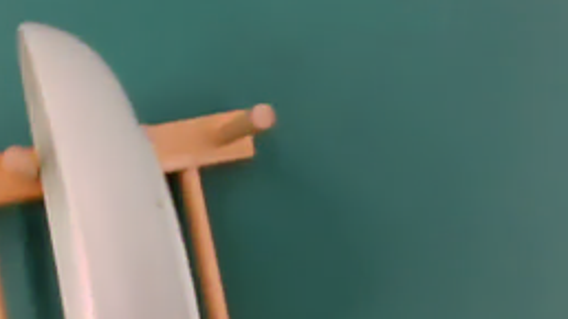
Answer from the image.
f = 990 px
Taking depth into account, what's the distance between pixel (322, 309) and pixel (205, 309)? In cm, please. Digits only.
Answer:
5.5
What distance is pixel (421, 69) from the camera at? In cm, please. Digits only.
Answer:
47.7
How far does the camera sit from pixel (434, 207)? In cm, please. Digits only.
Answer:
47.6
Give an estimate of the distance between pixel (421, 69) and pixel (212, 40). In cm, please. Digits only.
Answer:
9.9
